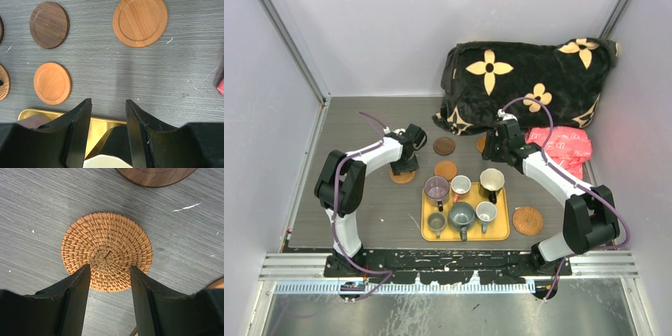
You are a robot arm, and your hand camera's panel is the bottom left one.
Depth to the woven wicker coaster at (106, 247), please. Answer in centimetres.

Looks like 13.9 centimetres.

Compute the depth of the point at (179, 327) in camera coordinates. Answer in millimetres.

50 millimetres.

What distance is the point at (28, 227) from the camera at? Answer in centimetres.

Close to 14.9 centimetres.

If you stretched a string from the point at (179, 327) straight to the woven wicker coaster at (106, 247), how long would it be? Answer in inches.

It comes to 3.9 inches.

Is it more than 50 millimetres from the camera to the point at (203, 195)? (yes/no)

yes

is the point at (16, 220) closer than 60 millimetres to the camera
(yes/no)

no

